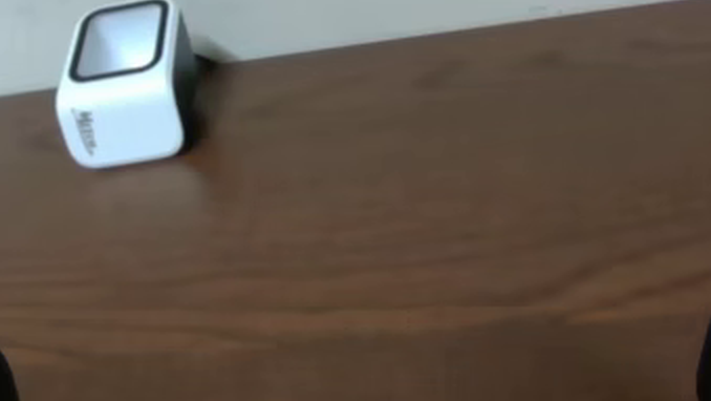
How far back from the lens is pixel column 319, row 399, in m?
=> 0.307
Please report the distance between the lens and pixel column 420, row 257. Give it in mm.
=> 372
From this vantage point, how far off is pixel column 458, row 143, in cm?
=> 45.6
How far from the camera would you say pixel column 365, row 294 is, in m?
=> 0.356
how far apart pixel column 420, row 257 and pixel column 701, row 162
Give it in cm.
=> 17.5
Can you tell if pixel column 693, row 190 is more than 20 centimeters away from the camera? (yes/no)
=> yes
